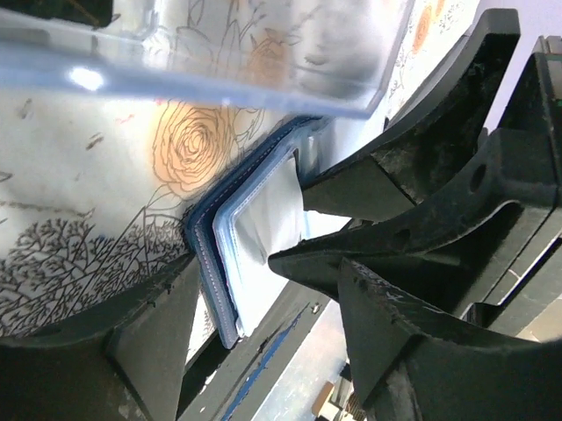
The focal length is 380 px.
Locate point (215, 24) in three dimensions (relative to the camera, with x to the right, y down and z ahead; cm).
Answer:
(-2.0, -5.7, 11.5)

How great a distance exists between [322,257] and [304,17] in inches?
3.88

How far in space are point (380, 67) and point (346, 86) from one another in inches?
2.08

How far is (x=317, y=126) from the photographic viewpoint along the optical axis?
19.7 cm

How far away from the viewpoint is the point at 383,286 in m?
0.11

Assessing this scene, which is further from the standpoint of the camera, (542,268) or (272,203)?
(272,203)

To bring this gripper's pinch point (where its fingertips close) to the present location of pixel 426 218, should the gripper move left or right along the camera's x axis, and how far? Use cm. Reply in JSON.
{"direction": "right", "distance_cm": 5.1}

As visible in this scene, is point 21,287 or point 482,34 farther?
point 482,34

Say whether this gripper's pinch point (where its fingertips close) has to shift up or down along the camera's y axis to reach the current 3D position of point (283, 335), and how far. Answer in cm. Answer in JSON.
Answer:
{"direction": "down", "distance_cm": 7.7}

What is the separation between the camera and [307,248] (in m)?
0.16

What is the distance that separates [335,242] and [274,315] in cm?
12.9

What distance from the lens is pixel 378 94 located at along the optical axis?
27.4 cm

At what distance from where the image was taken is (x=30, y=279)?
9.3cm

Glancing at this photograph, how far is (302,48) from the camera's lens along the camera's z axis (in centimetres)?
16.3

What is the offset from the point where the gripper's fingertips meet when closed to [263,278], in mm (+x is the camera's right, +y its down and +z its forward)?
(-2, 14, 41)

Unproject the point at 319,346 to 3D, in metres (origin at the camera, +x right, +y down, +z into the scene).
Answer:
(0.043, 0.153, 0.426)

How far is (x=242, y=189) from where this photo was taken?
153mm

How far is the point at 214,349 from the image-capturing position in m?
0.21

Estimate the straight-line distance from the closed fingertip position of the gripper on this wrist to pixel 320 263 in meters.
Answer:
0.03

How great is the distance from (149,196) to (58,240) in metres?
0.03

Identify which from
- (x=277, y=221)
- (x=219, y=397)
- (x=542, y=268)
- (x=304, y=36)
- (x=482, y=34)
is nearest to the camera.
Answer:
(x=542, y=268)

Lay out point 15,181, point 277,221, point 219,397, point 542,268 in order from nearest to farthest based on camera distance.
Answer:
point 15,181 < point 542,268 < point 277,221 < point 219,397

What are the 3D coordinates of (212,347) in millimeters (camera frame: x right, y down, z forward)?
(-38, 76, 207)

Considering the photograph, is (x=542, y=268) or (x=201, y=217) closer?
(x=542, y=268)

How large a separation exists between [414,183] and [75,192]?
13.9 cm

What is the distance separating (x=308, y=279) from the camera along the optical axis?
17.3cm

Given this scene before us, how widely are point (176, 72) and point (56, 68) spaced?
3.5 cm
